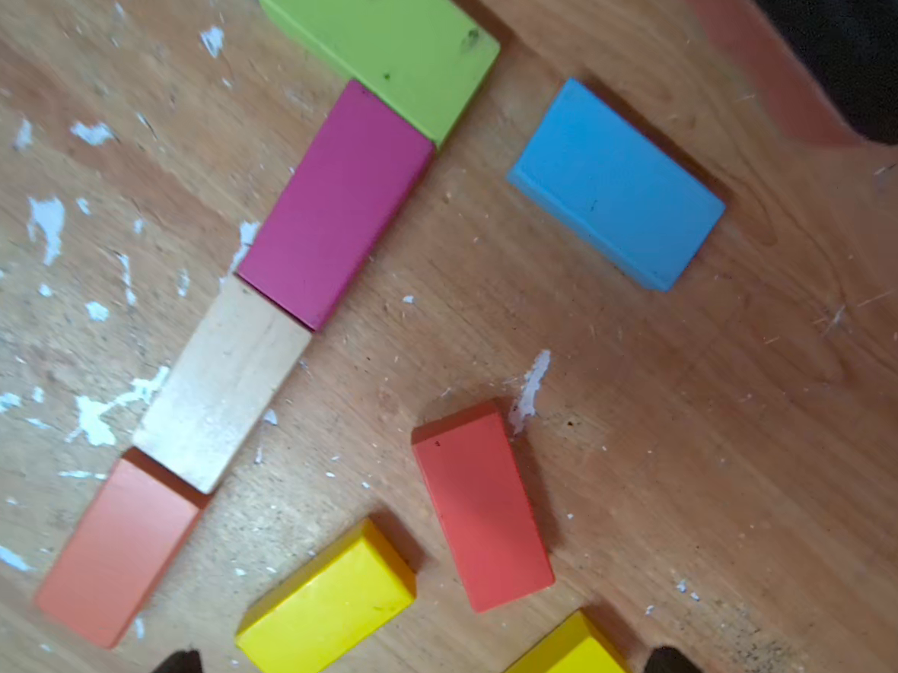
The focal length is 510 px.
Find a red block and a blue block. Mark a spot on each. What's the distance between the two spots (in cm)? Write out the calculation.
Red block: pixel (463, 450), depth ≈ 16.3 cm
Blue block: pixel (594, 172), depth ≈ 14.9 cm
Offset across the image ≈ 8.6 cm
Depth offset = 16.3 - 14.9 = 1.4 cm
Distance = √(offset across the image² + depth offset²) = √(8.6² + 1.4²) = 8.7 cm
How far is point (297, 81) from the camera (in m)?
0.155
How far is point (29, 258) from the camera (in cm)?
16.2
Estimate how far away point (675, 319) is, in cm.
17.1
